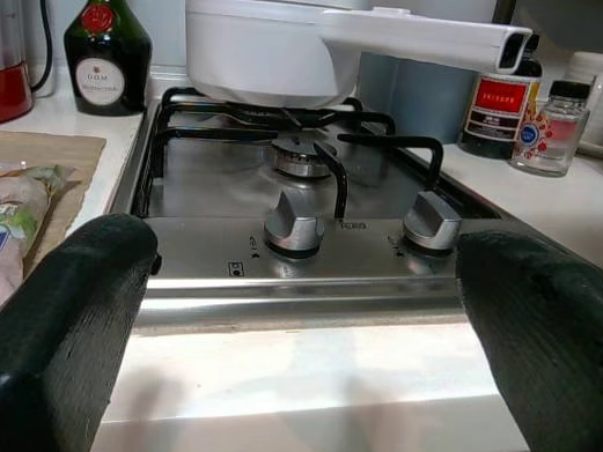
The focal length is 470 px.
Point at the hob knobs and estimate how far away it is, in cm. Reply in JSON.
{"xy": [294, 229], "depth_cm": 23.0}
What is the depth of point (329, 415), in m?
0.173
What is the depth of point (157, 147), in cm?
34.8
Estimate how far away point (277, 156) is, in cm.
37.7
